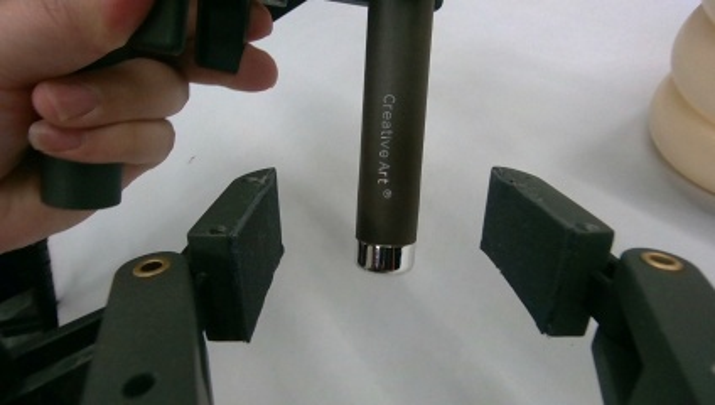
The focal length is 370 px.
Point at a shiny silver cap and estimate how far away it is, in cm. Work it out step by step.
Pixel: (385, 257)
Opposite edges: (359, 256), (412, 260)
Size in the image = sqrt((412 - 359)**2 + (260 - 256)**2) = 53 px
True size ~ 1.6 cm
Depth = focal length * true size / size in the image = 370 * 1.6 / 53 = 11.2 cm
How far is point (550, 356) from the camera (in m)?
0.15
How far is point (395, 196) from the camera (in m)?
0.10
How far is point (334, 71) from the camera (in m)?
0.33
